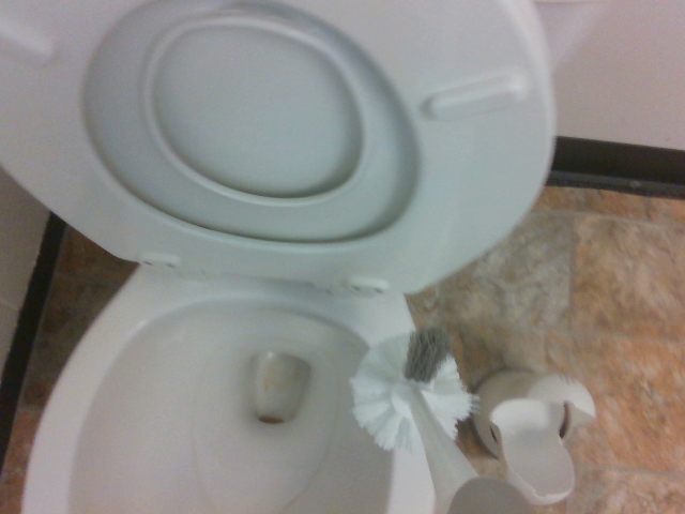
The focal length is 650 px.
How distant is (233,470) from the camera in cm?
73.5

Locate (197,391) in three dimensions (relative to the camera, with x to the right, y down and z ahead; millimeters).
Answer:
(-166, 160, 741)

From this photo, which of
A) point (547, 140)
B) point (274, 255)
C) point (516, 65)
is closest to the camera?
point (516, 65)

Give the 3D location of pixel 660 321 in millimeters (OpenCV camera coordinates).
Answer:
(476, 107, 983)

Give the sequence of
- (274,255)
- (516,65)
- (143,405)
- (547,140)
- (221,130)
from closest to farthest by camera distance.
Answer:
(516,65), (547,140), (221,130), (274,255), (143,405)

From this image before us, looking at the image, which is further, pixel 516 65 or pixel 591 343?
pixel 591 343

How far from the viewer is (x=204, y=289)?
611 mm

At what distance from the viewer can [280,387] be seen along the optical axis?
840 mm

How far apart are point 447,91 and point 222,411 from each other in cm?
54.7

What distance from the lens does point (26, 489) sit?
0.552m

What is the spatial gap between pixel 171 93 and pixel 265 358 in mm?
525

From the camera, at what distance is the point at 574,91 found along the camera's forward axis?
0.767 metres

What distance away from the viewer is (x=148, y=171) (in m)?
0.460

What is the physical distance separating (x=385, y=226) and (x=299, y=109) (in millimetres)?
129

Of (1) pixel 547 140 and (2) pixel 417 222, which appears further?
(2) pixel 417 222

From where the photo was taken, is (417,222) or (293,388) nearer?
(417,222)

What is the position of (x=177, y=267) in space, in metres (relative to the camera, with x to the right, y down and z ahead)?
(-0.149, 0.015, 0.584)

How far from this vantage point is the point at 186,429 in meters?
0.725

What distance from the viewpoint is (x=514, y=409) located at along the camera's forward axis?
856mm

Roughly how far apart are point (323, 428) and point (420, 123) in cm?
46.3

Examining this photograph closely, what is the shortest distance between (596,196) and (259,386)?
1.973ft

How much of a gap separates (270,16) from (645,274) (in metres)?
0.853

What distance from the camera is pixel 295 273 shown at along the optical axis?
56.1cm
